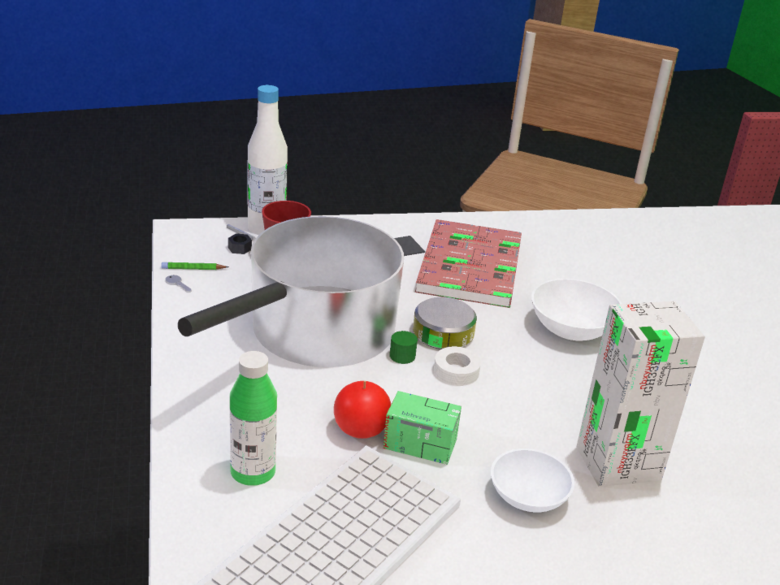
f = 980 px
How do the bottle @ (253, 422) and the book @ (470, 263) compare, which is closer to the camera?
Closer: the bottle
I need to know if the key @ (177, 282) is closer than 2.5 feet to the camera. Return a boolean.
False
So how far away from us is the surface at (374, 342) in this picture?
4.2 feet, roughly.
Work out whether the surface at (64, 452) or the surface at (390, 115) is the more distant one.
I think the surface at (390, 115).
what's the real distance the key @ (177, 282) to the book @ (470, 263)
Roughly 1.4 feet in a straight line.
How far is the surface at (345, 272) from me, looking through this camera?
The depth is 4.6 feet.
When you look at this picture and think about how far things are from the camera, which would you say is nearer, the surface at (409, 61) or the surface at (719, 436)?
Going with the surface at (719, 436).
